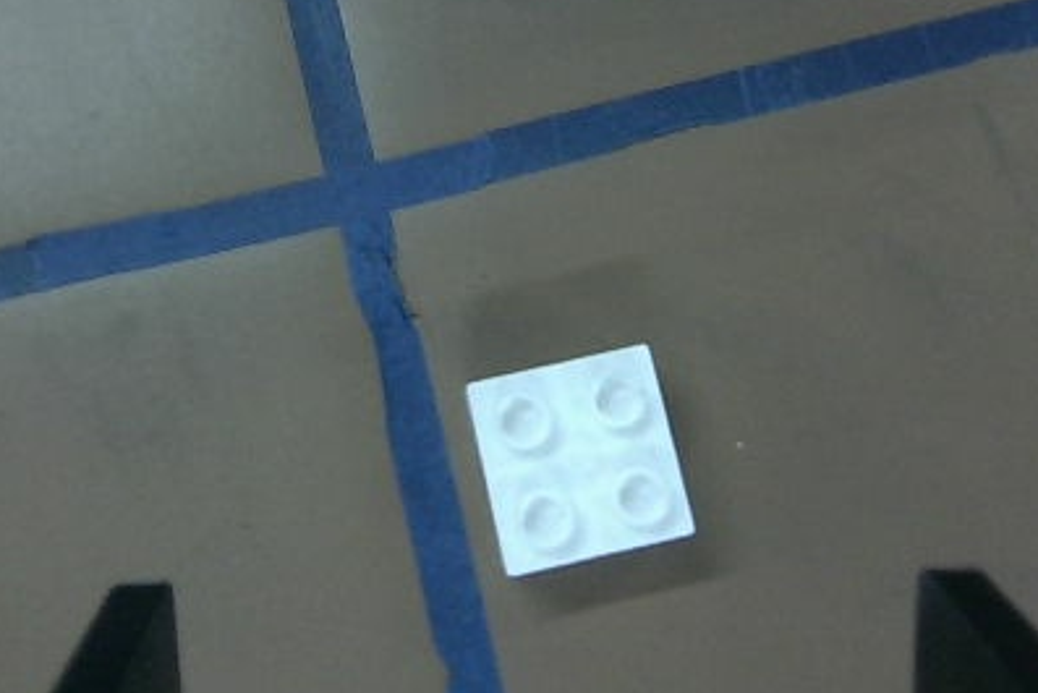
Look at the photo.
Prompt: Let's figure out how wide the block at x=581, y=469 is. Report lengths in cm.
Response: 3.2 centimeters

